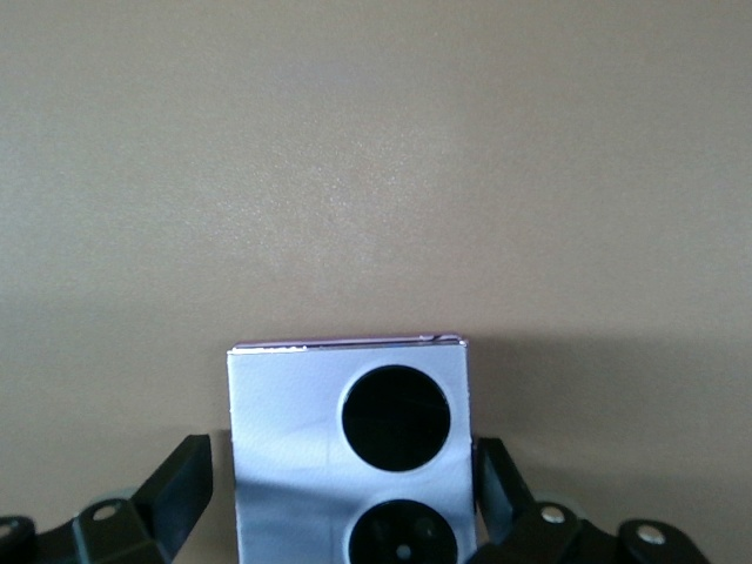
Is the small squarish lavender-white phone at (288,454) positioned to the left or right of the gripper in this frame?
left
